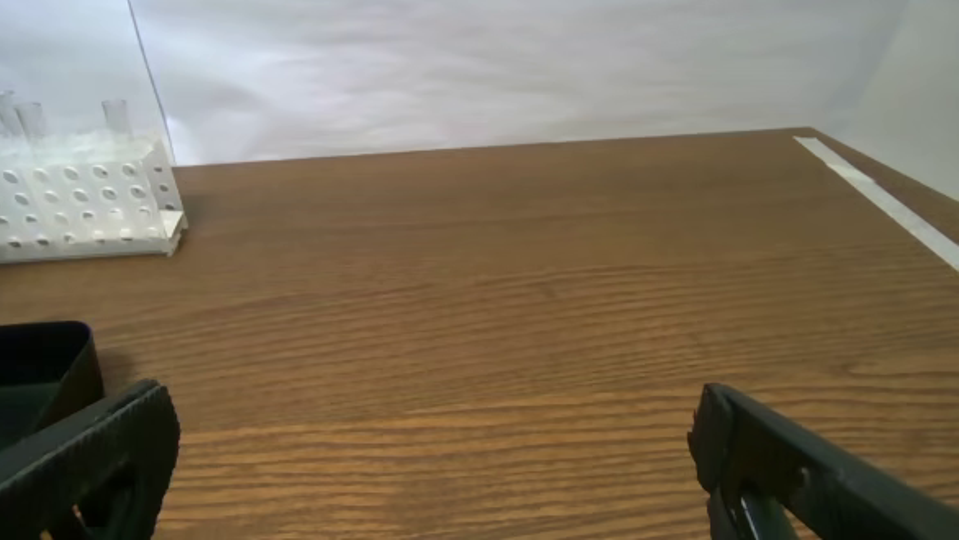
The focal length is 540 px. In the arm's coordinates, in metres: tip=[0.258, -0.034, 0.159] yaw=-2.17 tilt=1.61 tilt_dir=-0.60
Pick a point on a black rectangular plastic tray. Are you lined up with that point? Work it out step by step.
Black rectangular plastic tray: at (4, 377)
Going straight down, the gripper lands: below the image
Offset right in the image ≈ -0.278 m
Offset up in the image ≈ 0.148 m
Image right, in the arm's axes = (cos(yaw), sin(yaw)) = (cos(-2.17), sin(-2.17)) = (-0.564, -0.826)
Image up, in the arm's axes = (-sin(yaw), cos(yaw)) = (0.826, -0.564)
Move = offset right · image right + offset up · image up = -0.278 · (-0.564, -0.826) + 0.148 · (0.826, -0.564) = (0.279, 0.146) m
Goal = tip + move = (0.258, -0.034) + (0.279, 0.146) = (0.537, 0.112) m
Length of the move = √(0.279² + 0.146²) = 0.315 m
Lined up (within 0.02 m)? 0.315 ≥ 0.02, so no
